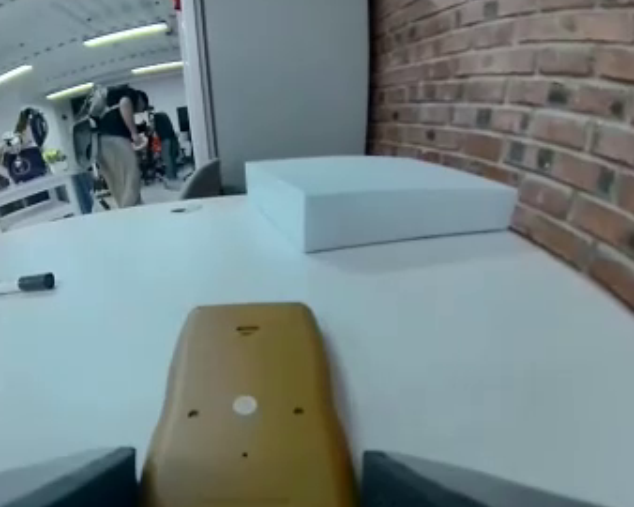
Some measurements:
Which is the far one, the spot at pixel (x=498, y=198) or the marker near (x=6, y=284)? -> the spot at pixel (x=498, y=198)
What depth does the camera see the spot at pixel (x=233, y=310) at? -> approx. 5.0 inches
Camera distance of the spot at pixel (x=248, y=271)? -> approx. 9.7 inches
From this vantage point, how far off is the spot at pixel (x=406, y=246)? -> approx. 12.4 inches
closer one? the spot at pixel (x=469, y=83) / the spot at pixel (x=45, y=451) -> the spot at pixel (x=45, y=451)
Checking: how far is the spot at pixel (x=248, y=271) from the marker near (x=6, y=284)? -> approx. 10.4 inches
